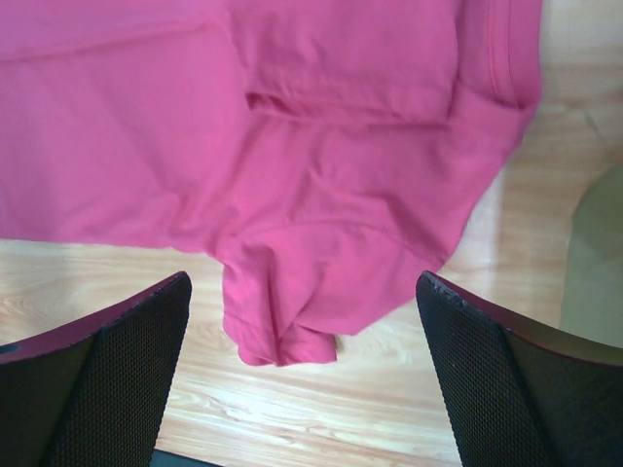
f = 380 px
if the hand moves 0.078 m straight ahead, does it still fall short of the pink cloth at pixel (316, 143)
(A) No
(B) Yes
B
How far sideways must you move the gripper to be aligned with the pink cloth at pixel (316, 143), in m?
0.008 m to the right
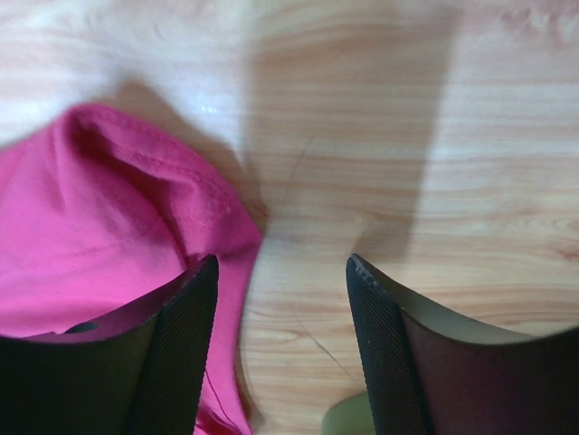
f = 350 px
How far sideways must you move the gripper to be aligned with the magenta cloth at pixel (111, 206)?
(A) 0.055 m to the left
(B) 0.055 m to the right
A
